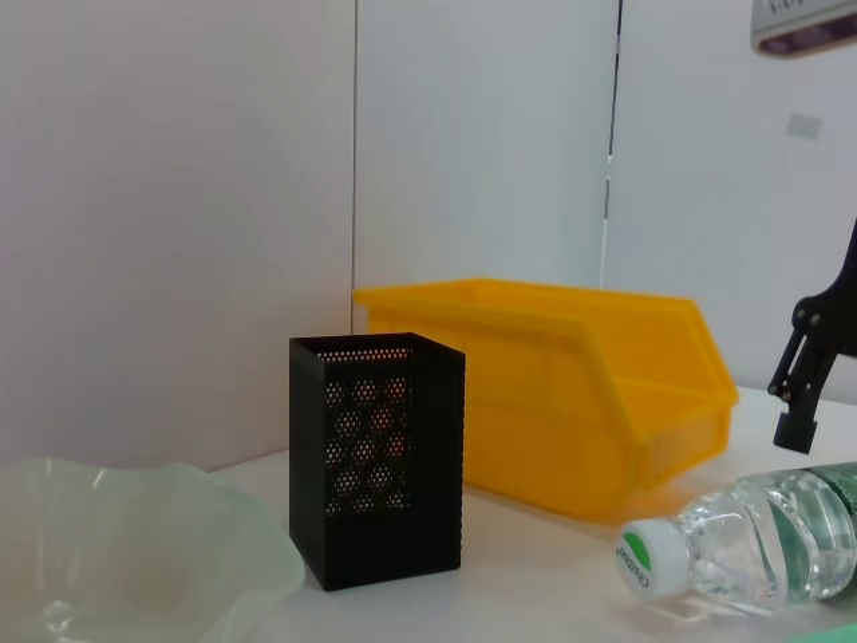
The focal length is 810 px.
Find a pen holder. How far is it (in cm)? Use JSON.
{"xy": [376, 457], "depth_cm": 37.7}
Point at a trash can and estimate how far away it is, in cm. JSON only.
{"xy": [563, 403], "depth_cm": 45.1}
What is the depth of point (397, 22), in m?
0.621
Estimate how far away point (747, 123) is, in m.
0.815
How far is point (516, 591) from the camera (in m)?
0.381
